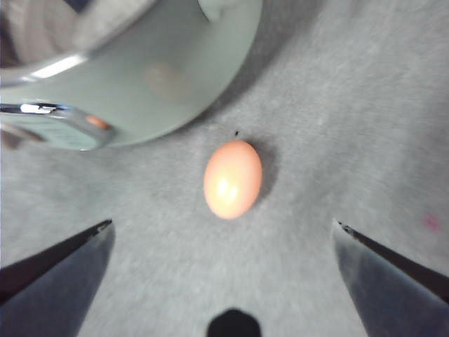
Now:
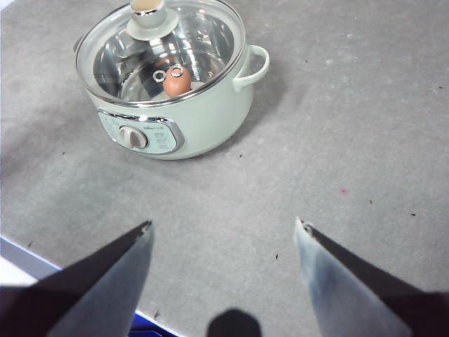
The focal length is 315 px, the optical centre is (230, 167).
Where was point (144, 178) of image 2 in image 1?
[76, 172]
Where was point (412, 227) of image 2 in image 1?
out of view
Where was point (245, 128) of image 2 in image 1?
[246, 72]
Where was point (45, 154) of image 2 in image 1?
out of view
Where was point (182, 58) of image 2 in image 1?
out of view
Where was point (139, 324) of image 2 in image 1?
out of view
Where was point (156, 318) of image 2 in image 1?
out of view
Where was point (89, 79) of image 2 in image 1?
out of view
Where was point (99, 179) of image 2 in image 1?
[11, 170]
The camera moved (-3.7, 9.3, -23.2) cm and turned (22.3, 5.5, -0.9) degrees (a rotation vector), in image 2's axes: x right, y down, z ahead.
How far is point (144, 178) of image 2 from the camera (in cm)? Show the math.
In image 1: (76, 172)
Lens distortion: small
With the camera's turn undone = (76, 172) rotated by (-22.3, -5.5, 0.9) degrees = (19, 303)
Disparity in x = 19 - 144 = -125 px
Pixels from centre = 19 - 230 = -211 px
Depth = (focal length * move right - pixels from centre * move ahead) / disparity = (315 * (-3.7) - (-211) * (-23.2)) / (-125) = (-1165.5 - 4895.2) / (-125) = -6060.7 / (-125) = 48.5 cm
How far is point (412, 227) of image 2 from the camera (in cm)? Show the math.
In image 1: out of view, so can't triangulate
Estimated depth ~ 40.0 cm
